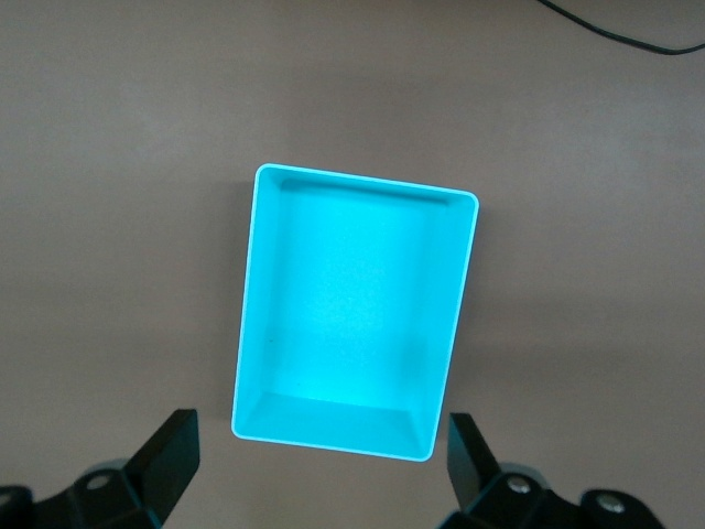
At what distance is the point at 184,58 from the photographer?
1.710 feet

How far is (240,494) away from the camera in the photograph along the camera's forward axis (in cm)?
60.6

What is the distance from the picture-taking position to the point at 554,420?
588 mm

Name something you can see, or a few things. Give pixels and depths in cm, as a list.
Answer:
- empty bin [332,425]: 53.4 cm

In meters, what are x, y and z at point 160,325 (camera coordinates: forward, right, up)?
(0.572, -0.263, -0.080)

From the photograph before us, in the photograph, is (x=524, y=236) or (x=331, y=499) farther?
(x=331, y=499)

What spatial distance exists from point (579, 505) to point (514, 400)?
0.53 meters

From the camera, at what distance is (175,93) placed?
1.730 feet

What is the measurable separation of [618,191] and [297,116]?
41.9cm

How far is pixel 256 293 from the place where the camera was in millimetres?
504

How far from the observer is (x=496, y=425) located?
0.59m

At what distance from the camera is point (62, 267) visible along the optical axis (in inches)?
22.10

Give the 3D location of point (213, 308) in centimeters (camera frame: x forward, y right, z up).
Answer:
(56.8, -19.0, -5.6)

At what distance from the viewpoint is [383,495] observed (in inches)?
23.66

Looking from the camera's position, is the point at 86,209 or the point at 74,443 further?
the point at 74,443

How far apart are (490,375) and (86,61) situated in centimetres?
65.8

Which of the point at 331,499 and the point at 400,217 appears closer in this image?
the point at 400,217

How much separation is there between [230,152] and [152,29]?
0.17m
